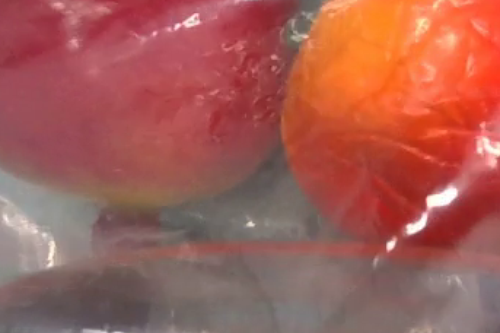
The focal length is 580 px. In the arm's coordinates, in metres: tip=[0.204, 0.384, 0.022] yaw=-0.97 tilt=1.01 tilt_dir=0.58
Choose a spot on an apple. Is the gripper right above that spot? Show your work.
Apple: pixel (115, 41)
Spot straight below the gripper: (314, 262)
Gap right in the image ≈ -0.043 m
Gap up in the image ≈ 0.049 m
Image right, in the arm's axes = (cos(yaw), sin(yaw)) = (cos(-0.97), sin(-0.97)) = (0.565, -0.825)
Image up, in the arm's axes = (-sin(yaw), cos(yaw)) = (0.825, 0.565)
Move = gap right × image right + gap up × image up = -0.043 × (0.565, -0.825) + 0.049 × (0.825, 0.565) = (0.016, 0.063) m
New position = tip + move = (0.204, 0.384) + (0.016, 0.063) = (0.220, 0.447) m
Distance to move = √(0.016² + 0.063²) = 0.065 m
Lined up (within 0.02 m)? 0.065 ≥ 0.02, so no
